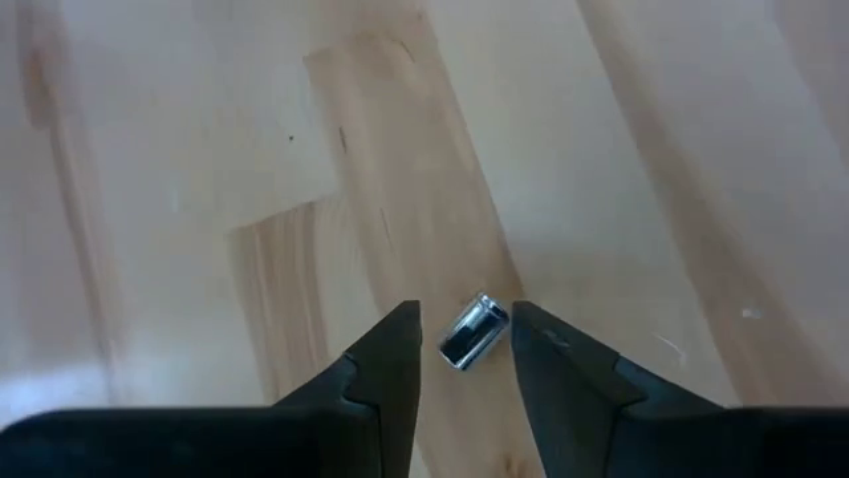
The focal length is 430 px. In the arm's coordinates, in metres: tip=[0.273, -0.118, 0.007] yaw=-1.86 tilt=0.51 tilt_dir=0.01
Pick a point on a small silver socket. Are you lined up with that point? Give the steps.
Small silver socket: pixel (474, 333)
Going straight down, the gripper lands at: (470, 316)
Error right in the picture ≈ 0.000 m
Error up in the picture ≈ -0.005 m
Picture right, in the arm's axes = (cos(yaw), sin(yaw)) = (cos(-1.86), sin(-1.86)) = (-0.285, -0.958)
Picture up, in the arm's axes = (-sin(yaw), cos(yaw)) = (0.958, -0.285)
Move = error right × picture right + error up × picture up = 0.000 × (-0.285, -0.958) + (-0.005) × (0.958, -0.285) = (-0.005, 0.001) m
New position = tip + move = (0.273, -0.118) + (-0.005, 0.001) = (0.268, -0.117) m
Distance to move = √((-0.005)² + 0.001²) = 0.005 m
Lined up (within 0.02 m)? 0.005 < 0.02, so yes
